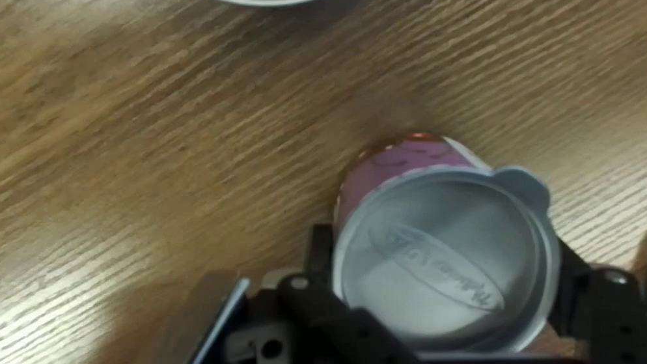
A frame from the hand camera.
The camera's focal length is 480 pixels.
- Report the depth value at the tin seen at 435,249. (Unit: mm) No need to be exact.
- Depth: 142 mm.
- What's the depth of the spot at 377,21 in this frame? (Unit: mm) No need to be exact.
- That's 174 mm.
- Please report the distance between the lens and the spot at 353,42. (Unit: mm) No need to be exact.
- Depth: 176 mm.
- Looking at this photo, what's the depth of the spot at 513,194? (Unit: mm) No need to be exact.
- Its depth is about 135 mm.
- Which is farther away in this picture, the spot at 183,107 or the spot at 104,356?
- The spot at 104,356.
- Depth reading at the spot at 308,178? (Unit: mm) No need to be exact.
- The camera is 196 mm from the spot at 308,178.
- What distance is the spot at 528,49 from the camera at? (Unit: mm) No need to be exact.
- It's about 180 mm away.
